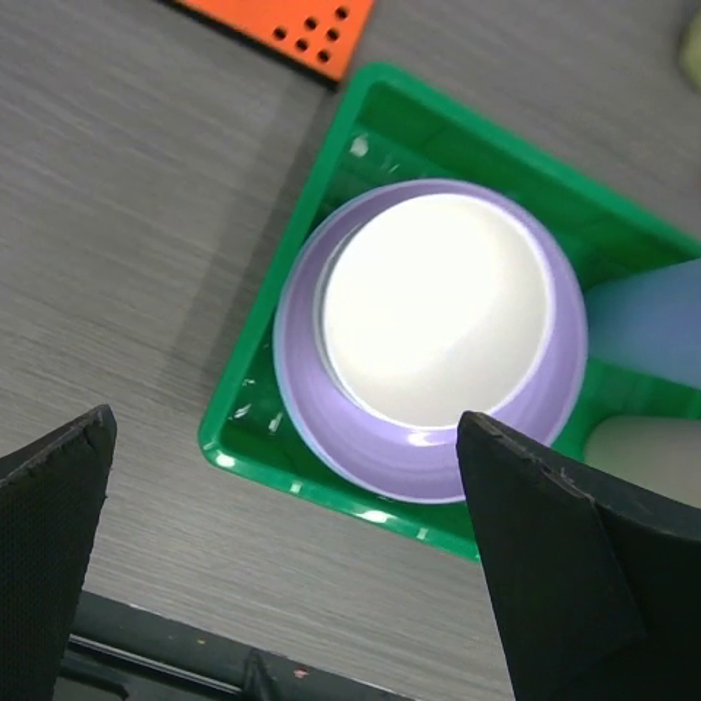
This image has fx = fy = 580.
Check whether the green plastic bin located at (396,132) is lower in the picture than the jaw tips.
No.
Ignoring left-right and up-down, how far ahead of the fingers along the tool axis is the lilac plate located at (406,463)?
8.8 centimetres.
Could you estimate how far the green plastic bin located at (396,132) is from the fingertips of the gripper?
27.9 centimetres.
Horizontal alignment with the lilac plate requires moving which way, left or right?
Right.
